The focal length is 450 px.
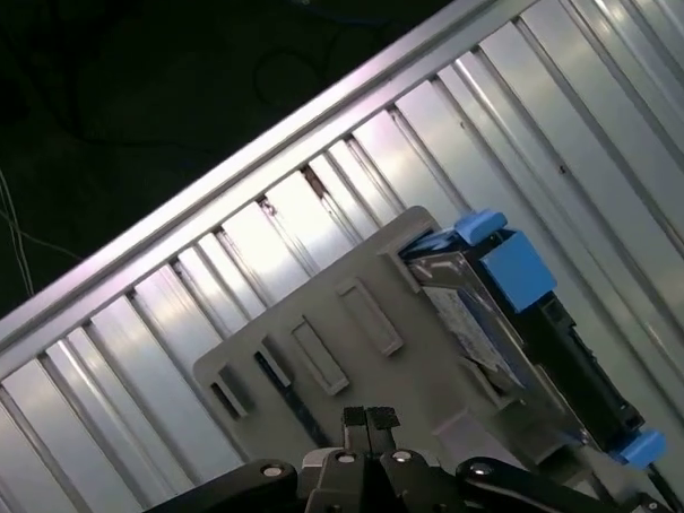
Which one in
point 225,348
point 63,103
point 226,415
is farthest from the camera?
point 63,103

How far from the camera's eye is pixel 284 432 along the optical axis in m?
0.319

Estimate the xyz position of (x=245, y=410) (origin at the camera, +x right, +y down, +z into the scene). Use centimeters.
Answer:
(-6.5, 10.4, 30.2)

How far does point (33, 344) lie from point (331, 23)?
108.9cm

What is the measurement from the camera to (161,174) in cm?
114.0

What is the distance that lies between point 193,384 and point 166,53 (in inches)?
42.45

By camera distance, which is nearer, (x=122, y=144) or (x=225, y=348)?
(x=225, y=348)

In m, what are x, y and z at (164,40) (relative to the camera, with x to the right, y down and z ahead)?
(-0.458, -0.558, 1.142)

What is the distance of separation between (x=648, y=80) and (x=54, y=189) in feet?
4.112

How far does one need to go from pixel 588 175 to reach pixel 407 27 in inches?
38.70

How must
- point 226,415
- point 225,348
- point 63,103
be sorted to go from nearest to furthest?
point 226,415 < point 225,348 < point 63,103

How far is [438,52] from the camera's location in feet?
1.105

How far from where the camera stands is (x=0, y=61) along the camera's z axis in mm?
1131

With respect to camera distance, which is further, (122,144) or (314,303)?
(122,144)

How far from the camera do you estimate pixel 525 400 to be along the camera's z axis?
23.4 centimetres

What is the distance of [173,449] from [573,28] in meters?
0.435

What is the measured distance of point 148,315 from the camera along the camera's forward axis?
12.95 inches

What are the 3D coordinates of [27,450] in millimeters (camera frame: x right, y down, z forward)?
(-228, 141, 320)

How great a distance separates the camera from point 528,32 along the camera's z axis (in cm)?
34.1

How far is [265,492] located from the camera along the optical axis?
104mm

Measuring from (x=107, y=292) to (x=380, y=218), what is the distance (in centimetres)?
20.8

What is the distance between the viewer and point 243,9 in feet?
3.773
